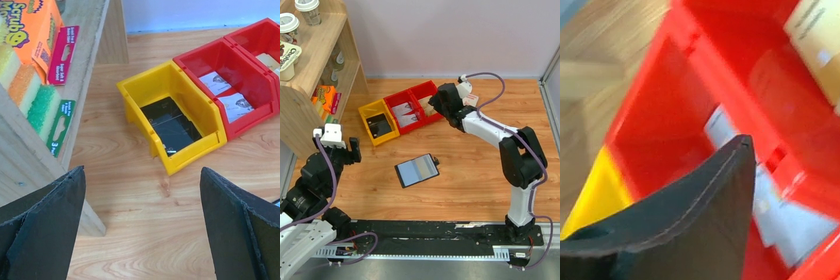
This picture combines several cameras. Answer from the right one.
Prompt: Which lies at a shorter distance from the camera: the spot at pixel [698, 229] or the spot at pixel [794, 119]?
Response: The spot at pixel [698, 229]

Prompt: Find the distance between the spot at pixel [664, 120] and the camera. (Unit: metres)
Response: 0.350 metres

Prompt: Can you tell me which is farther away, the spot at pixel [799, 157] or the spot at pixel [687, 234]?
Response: The spot at pixel [799, 157]

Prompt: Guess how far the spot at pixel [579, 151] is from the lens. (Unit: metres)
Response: 0.582 metres

